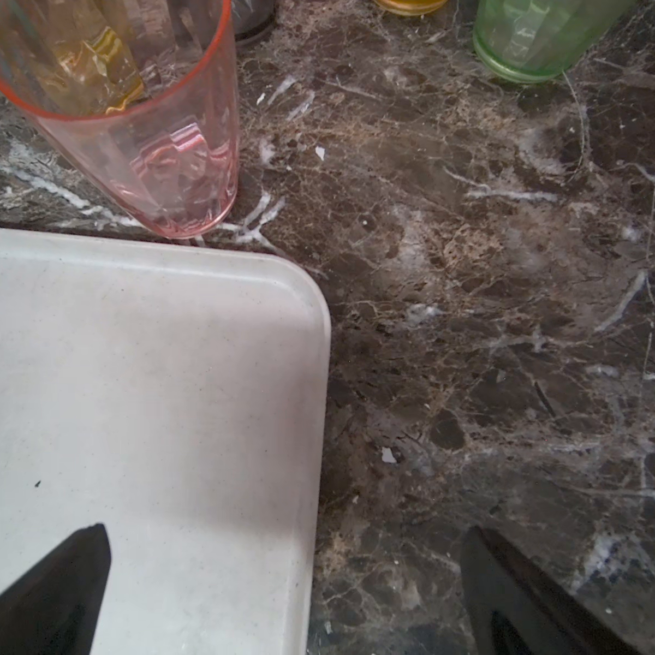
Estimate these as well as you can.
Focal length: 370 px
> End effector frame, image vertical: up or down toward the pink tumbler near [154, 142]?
up
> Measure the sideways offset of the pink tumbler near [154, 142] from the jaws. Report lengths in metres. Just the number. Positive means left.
0.044
